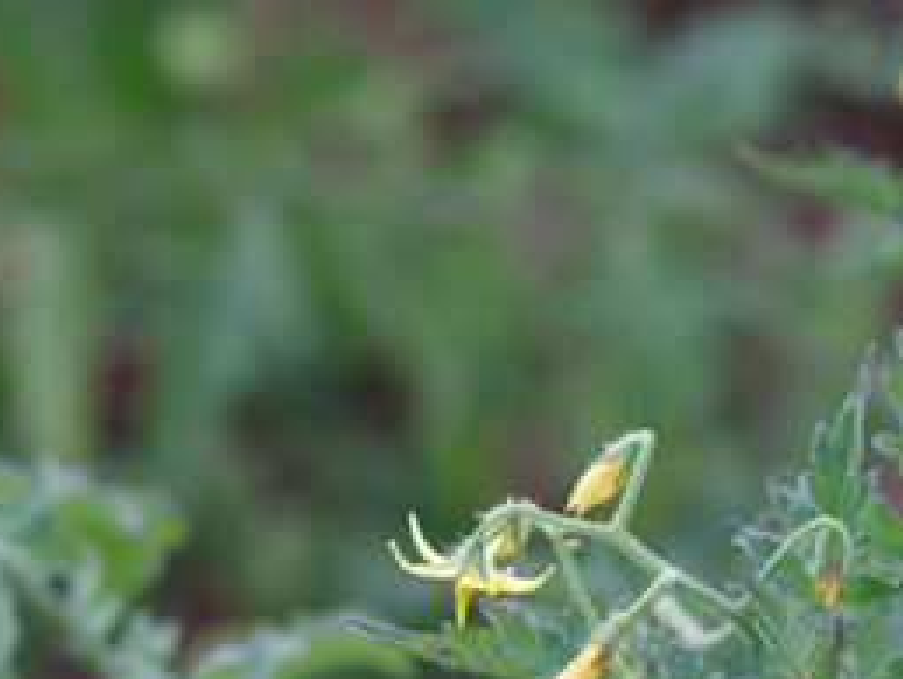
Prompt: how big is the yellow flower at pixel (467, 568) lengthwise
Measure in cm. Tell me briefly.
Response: The span of the yellow flower at pixel (467, 568) along its longest direction is 2.1 centimetres.

